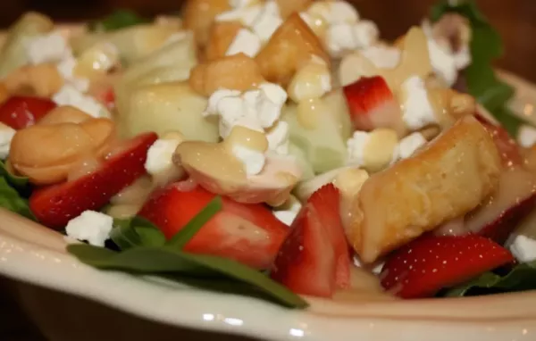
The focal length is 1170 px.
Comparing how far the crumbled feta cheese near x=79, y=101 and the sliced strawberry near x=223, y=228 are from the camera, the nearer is the sliced strawberry.
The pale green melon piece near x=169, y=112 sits 32 cm from the camera.
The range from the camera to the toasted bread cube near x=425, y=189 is 28 cm.
